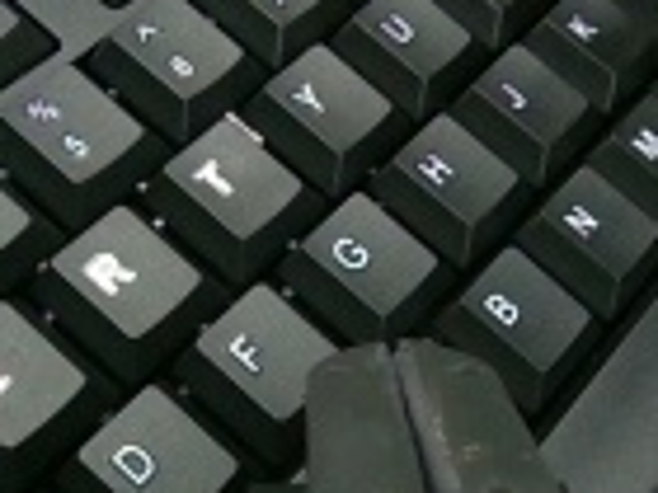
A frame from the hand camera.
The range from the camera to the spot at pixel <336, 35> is 14.9cm.
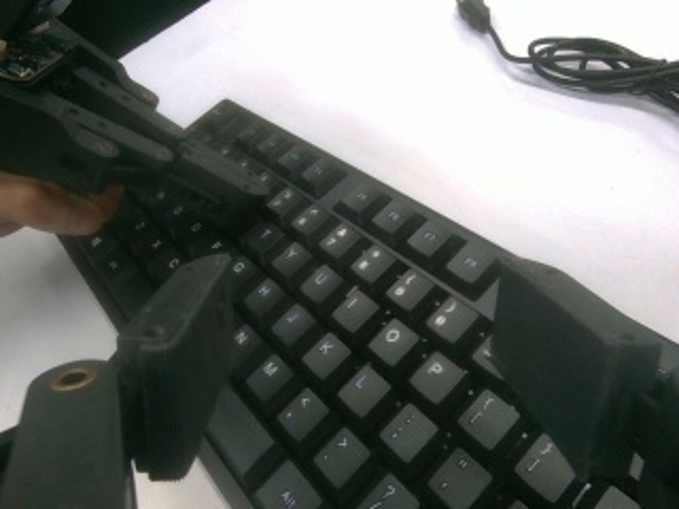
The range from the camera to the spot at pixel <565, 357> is 7.8cm.
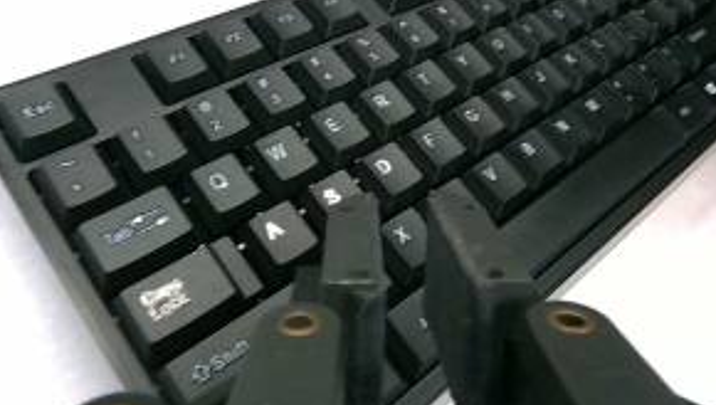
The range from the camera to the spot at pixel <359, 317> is 7.3cm.
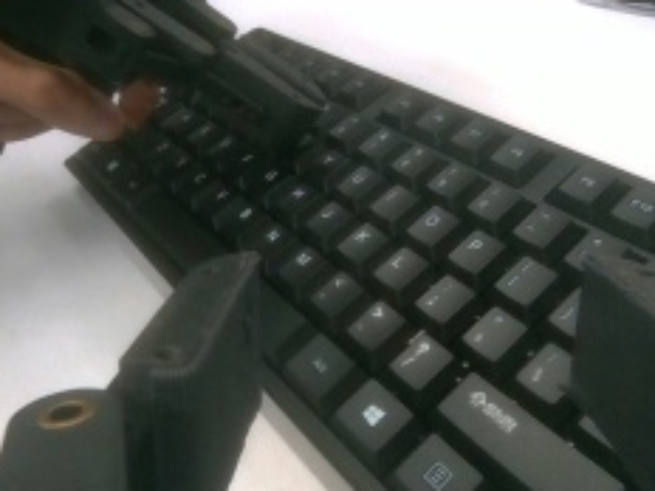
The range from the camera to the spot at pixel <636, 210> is 17.5cm.
